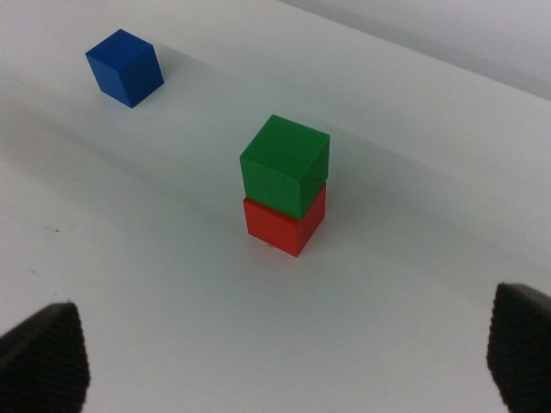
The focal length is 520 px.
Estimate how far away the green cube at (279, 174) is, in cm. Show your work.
Physical span ≈ 6.8 cm
Edges: (267, 205), (301, 125)
Span in pixels = √((301 - 267)² + (205 - 125)²) = 87 px
Distance from the camera = focal length · physical span / span in pixels = 520 · 6.8 / 87 = 40.6 cm
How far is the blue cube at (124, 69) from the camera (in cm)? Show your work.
Physical span ≈ 7.1 cm
Edges: (100, 86), (154, 49)
Span in pixels = √((154 - 100)² + (86 - 49)²) = 65 px
Distance from the camera = focal length · physical span / span in pixels = 520 · 7.1 / 65 = 56.8 cm
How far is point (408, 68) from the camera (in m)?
0.575
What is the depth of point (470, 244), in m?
0.442
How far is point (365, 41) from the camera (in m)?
0.603
